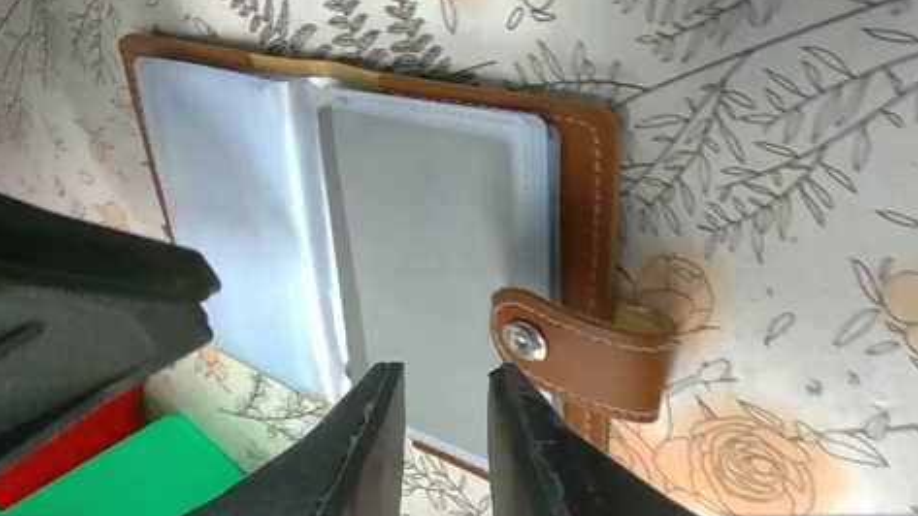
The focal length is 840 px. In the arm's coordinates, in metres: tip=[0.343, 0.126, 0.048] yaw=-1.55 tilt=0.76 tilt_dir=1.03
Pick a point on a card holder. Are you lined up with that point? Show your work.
Card holder: at (596, 363)
Where the gripper would land if it went straight down: (544, 307)
Gap right in the picture ~ 0.014 m
Gap up in the picture ~ -0.007 m
Picture right, in the arm's axes = (cos(yaw), sin(yaw)) = (cos(-1.55), sin(-1.55)) = (0.021, -1.000)
Picture up, in the arm's axes = (-sin(yaw), cos(yaw)) = (1.000, 0.021)
Move = gap right * picture right + gap up * picture up = 0.014 * (0.021, -1.000) + (-0.007) * (1.000, 0.021) = (-0.007, -0.014) m
New position = tip + move = (0.343, 0.126) + (-0.007, -0.014) = (0.336, 0.112) m
Length of the move = sqrt((-0.007)**2 + (-0.014)**2) = 0.016 m
Lined up (within 0.02 m)? 0.016 < 0.02, so yes
